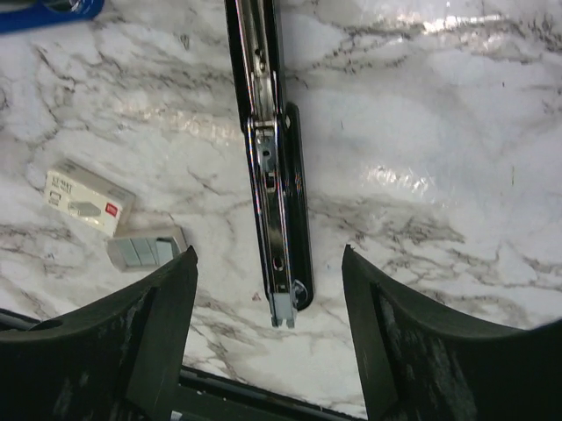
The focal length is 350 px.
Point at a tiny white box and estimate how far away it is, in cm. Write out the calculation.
Position in the image: (76, 192)
Endpoints: (75, 218), (97, 176)
Size in pixels = √((97 − 75)² + (218 − 176)²) = 47 px
Physical size ≈ 3.3 cm
Depth = focal length × physical size ÷ size in pixels = 350 × 3.3 ÷ 47 = 24.6 cm
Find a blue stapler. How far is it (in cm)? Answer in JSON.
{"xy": [20, 15], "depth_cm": 18.7}
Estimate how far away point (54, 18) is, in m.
0.187
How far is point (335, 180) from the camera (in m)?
0.215
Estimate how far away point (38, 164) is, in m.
0.241
